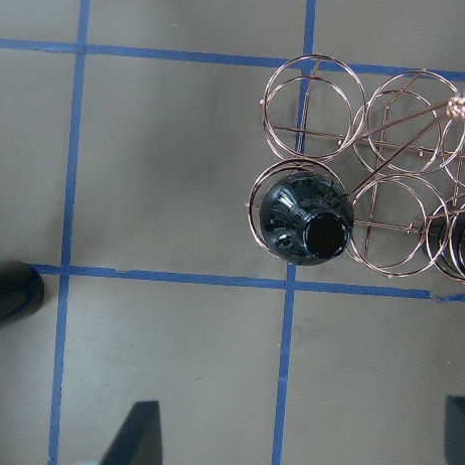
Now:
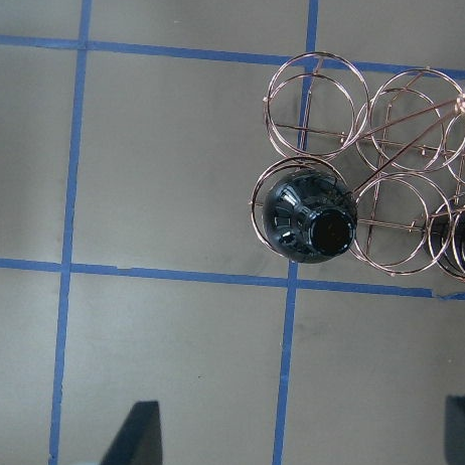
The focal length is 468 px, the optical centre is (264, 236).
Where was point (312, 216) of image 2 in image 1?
[307, 219]
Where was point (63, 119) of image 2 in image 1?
[62, 122]
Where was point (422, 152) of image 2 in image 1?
[420, 153]
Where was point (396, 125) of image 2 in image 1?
[393, 127]
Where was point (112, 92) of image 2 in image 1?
[110, 95]
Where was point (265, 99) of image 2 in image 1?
[261, 101]
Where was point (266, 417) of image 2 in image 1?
[265, 418]
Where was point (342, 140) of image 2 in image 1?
[340, 142]
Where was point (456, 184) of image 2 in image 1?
[453, 186]
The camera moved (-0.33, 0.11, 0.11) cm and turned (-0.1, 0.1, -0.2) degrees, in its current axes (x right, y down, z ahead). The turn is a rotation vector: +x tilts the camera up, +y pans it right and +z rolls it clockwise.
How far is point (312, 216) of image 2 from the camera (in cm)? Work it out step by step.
Match in image 1: (307, 219)
Lens distortion: small
Corrected for the turn = (307, 219) rotated by (0.1, -0.1, 0.2) degrees = (306, 218)
Parallax in x = 306 − 312 = -6 px, too small to triangulate
Estimated depth ≈ 25.6 cm
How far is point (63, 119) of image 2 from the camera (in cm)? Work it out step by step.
Match in image 1: (62, 122)
Lens distortion: small
Corrected for the turn = (62, 122) rotated by (0.1, -0.1, 0.2) degrees = (61, 120)
Parallax in x = 61 − 63 = -2 px, too small to triangulate
Estimated depth ≈ 50.0 cm
